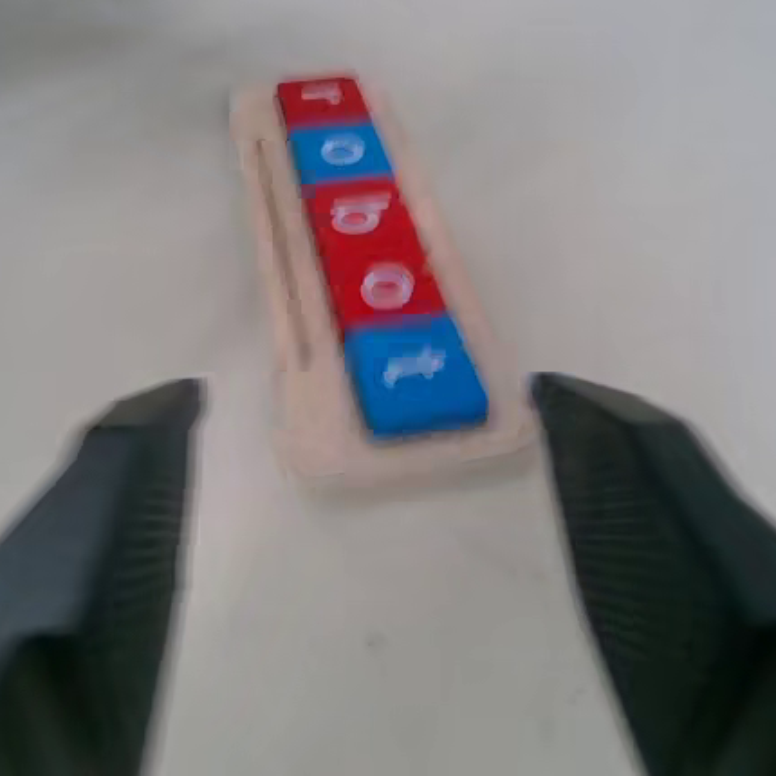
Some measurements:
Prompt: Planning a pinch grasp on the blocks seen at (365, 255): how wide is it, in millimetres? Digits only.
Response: 30

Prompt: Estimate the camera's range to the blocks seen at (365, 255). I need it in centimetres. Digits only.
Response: 20.4

